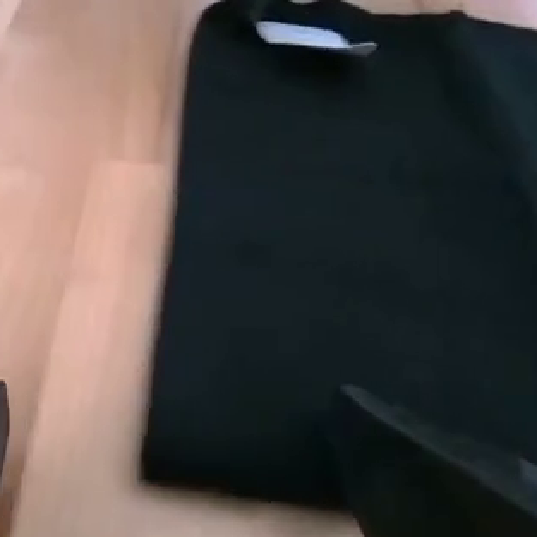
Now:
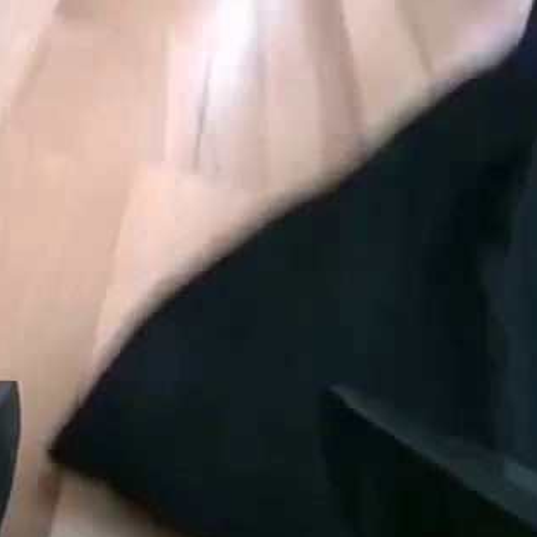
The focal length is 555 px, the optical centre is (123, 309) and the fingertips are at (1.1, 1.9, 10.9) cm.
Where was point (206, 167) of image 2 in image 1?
[168, 157]
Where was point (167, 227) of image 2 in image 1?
[127, 222]
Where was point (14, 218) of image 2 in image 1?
out of view
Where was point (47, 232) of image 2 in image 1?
[1, 245]
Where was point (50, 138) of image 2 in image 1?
[5, 152]
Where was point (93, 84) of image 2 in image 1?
[49, 92]
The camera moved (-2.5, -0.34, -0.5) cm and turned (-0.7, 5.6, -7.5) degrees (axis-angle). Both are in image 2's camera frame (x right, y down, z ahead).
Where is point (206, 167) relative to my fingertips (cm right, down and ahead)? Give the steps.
Same point in image 1: (168, 157)
Lens distortion: small
With the camera's turn undone = (168, 157) rotated by (0.7, -5.6, 7.5) degrees = (134, 154)
Shift in x = 134 - 206 = -72 px
Pixels from centre = 134 - 123 = 11 px
Depth = (focal length * move right - pixels from centre * move ahead) / shift = (555 * (-2.5) - 11 * (-0.5)) / (-72) = (-1387.5 - (-5.5)) / (-72) = -1382 / (-72) = 19.2 cm
Right of the camera = (x - centre x) * depth / focal length = (206 - 123) * 19.2 / 555 = 2.9 cm
Down from the camera = (y - centre y) * depth / focal length = (167 - 309) * 19.2 / 555 = -4.9 cm
Offset = (right, down, depth) - fingertips = (2.9, -4.9, 19.2) - (1.1, 1.9, 10.9) = (1.8, -6.8, 8.3) cm
Would closing now pinch that exact spot? no
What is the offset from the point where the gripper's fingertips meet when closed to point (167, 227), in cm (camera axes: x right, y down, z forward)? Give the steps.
Same point in image 1: (127, 222)
Lens distortion: small
With the camera's turn undone = (127, 222) rotated by (0.7, -5.6, 7.5) degrees = (85, 212)
Shift in x = 85 - 167 = -82 px
Pixels from centre = 85 - 123 = -38 px
Depth = (focal length * move right - pixels from centre * move ahead) / shift = (555 * (-2.5) - (-38) * (-0.5)) / (-82) = (-1387.5 - 19) / (-82) = -1406.5 / (-82) = 17.2 cm
Right of the camera = (x - centre x) * depth / focal length = (167 - 123) * 17.2 / 555 = 1.4 cm
Down from the camera = (y - centre y) * depth / focal length = (227 - 309) * 17.2 / 555 = -2.5 cm
Offset = (right, down, depth) - fingertips = (1.4, -2.5, 17.2) - (1.1, 1.9, 10.9) = (0.3, -4.4, 6.3) cm
Would closing now pinch that exact spot? no
